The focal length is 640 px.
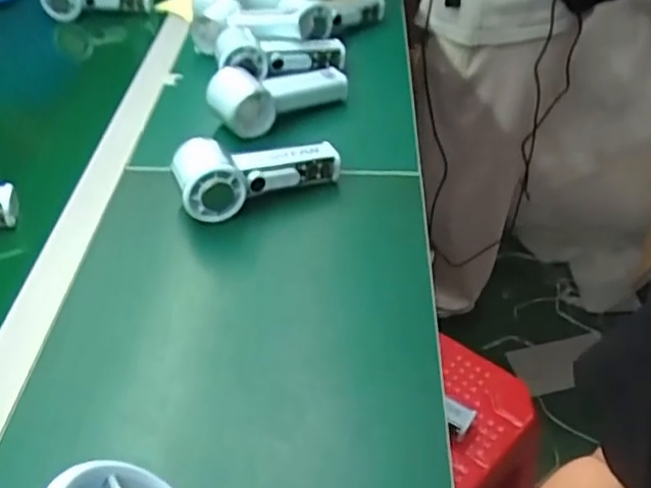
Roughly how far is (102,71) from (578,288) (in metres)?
1.163

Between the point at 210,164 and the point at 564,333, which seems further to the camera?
the point at 564,333

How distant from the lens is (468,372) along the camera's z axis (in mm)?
822

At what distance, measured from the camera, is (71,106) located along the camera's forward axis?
115.5cm

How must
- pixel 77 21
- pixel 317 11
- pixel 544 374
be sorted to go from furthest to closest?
pixel 544 374
pixel 77 21
pixel 317 11

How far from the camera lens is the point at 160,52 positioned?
2.813 ft

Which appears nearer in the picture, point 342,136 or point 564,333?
point 342,136

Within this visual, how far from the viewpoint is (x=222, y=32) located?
86.0 centimetres

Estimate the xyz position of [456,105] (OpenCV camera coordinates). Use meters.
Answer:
(0.196, -0.206, 0.995)

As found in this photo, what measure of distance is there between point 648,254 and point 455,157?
75.0cm

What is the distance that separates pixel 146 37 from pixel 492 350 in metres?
0.977

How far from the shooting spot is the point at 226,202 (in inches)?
23.47

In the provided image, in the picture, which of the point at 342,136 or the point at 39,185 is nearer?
the point at 342,136

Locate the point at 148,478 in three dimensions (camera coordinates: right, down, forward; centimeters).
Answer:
(-5.9, 7.8, 20.6)

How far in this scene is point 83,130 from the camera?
119.2 cm

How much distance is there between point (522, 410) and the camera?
792 mm

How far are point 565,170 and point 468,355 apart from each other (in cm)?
62.8

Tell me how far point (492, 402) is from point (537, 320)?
79.9 centimetres

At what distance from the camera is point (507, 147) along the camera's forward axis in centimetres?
114.7

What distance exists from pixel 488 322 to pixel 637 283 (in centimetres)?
37.5

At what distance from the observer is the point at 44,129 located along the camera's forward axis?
118.6 cm

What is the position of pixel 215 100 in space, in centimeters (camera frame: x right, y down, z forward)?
(-12.2, -15.8, 72.9)

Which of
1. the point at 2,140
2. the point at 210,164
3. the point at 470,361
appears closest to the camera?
the point at 210,164
